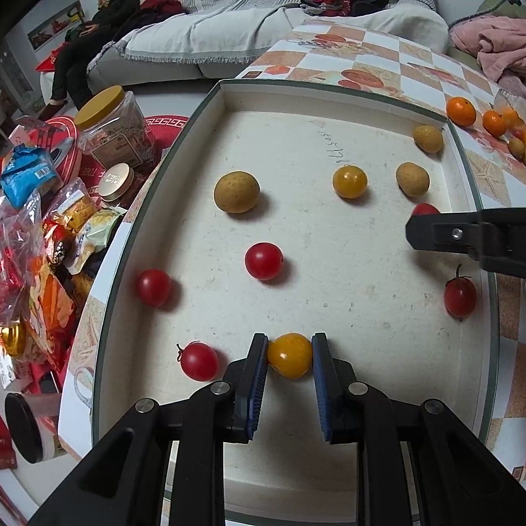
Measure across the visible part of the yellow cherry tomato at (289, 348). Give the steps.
True span ≈ 2.3 cm
Opposite edges: (289, 332), (289, 379)
Span in the image = 379 - 332 = 47 px
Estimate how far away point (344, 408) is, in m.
0.072
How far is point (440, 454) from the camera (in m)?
0.043
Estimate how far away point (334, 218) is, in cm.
15.3
